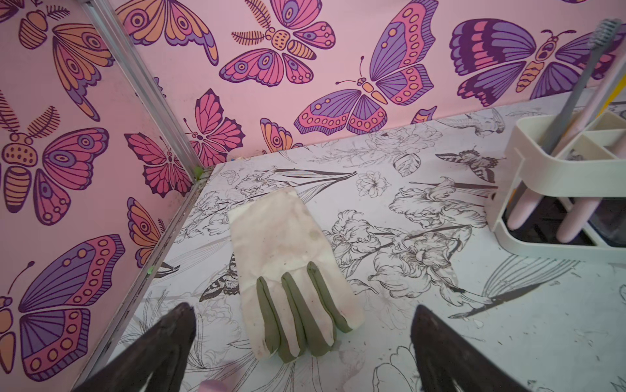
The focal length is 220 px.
1. Compared to 5.2 cm, is the off-white fabric glove wider? Yes or no?
yes
2. Along the viewing direction, how far away is the toothbrush located at column 525, row 200?
22.2 cm
